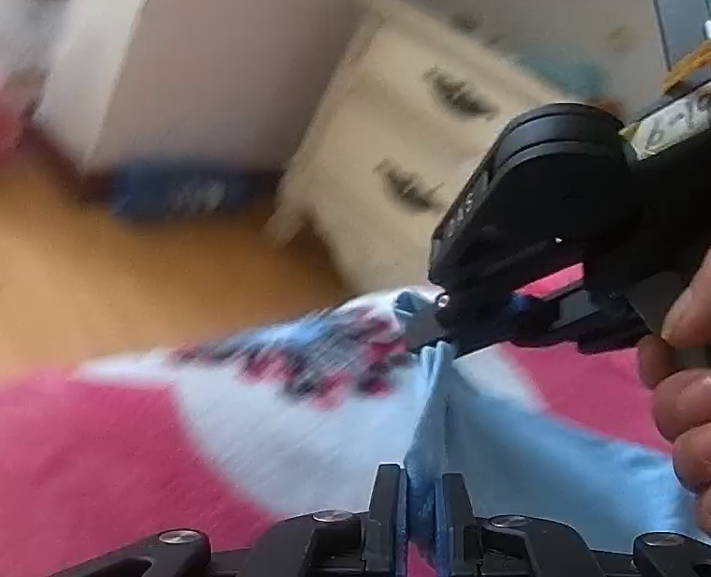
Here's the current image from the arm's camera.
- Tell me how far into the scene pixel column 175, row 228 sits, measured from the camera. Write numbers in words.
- One hundred thirty-two centimetres
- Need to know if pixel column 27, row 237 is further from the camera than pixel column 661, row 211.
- Yes
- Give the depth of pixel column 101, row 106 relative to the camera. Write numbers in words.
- One hundred twenty centimetres
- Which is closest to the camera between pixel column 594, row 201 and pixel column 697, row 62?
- Pixel column 697, row 62
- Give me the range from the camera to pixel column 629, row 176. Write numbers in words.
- Seventeen centimetres
